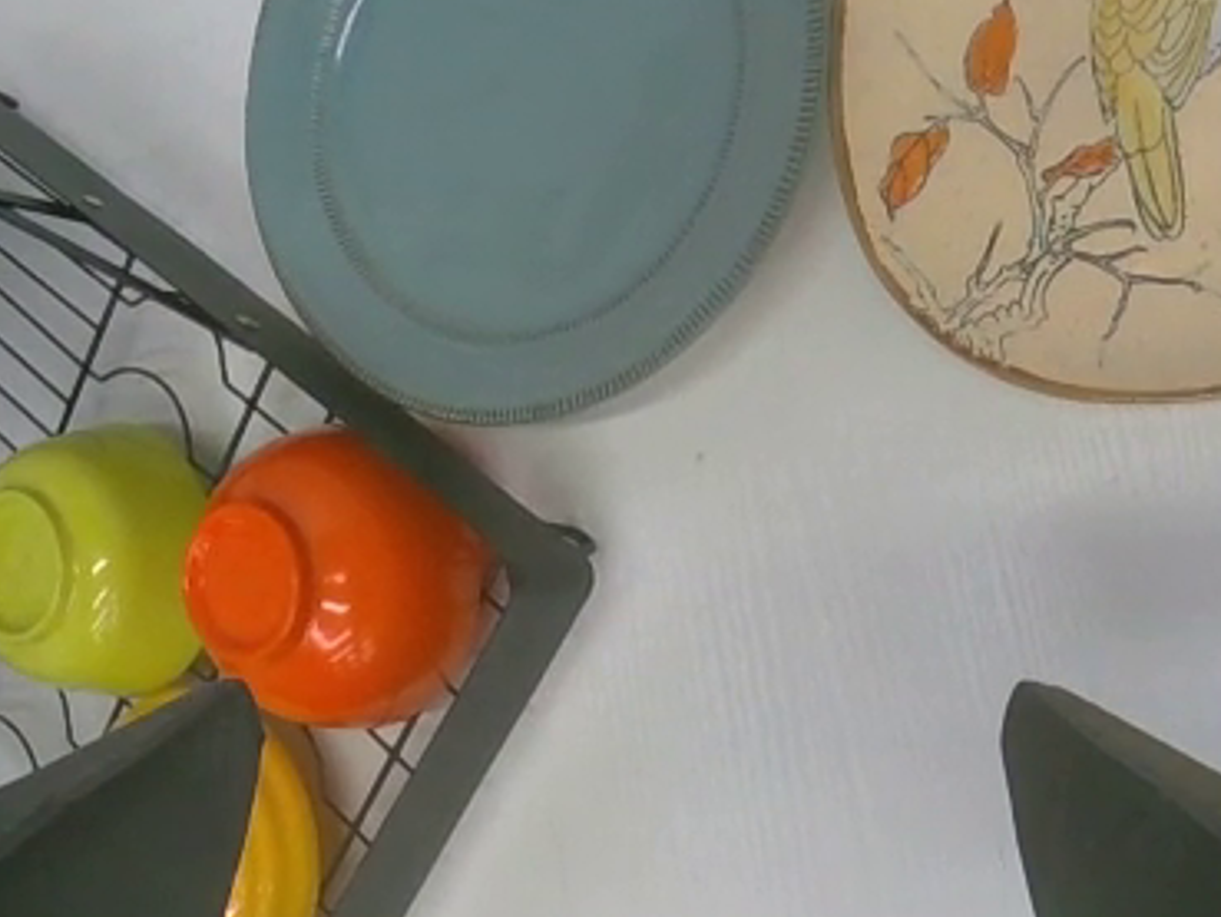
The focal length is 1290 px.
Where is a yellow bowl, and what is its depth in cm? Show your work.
Position in the image: (81, 528)
Endpoints: (76, 688), (88, 430)
Size in the image = √((88 − 76)² + (688 − 430)²) = 258 px
Physical size ≈ 9.9 cm
Distance = focal length × physical size / size in the image = 1290 × 9.9 / 258 = 49.5 cm
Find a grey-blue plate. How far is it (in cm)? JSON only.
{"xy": [537, 81], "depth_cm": 42.8}
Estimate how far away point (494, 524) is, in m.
0.41
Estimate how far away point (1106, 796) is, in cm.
11.8
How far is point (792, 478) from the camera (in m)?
0.42
